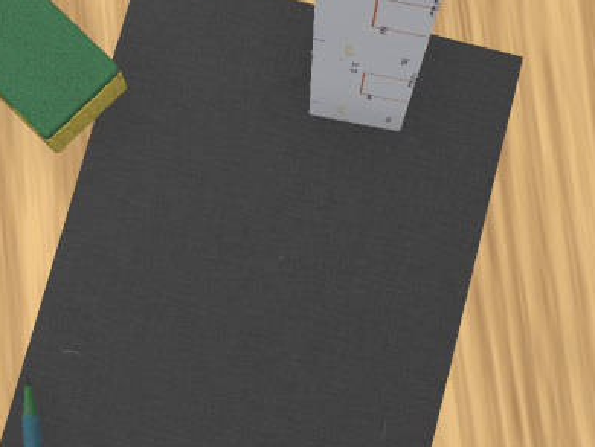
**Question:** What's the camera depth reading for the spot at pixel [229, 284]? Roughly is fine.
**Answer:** 29 in

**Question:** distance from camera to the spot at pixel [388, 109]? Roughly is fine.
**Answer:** 28 in

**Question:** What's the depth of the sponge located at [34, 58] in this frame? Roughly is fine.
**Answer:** 28 in

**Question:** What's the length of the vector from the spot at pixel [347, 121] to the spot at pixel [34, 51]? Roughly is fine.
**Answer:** 7 in

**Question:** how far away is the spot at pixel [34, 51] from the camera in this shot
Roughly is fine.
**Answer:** 28 in

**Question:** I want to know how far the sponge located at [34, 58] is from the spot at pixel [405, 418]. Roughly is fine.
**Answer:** 11 in

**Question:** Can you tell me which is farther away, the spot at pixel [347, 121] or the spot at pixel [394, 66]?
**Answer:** The spot at pixel [347, 121]

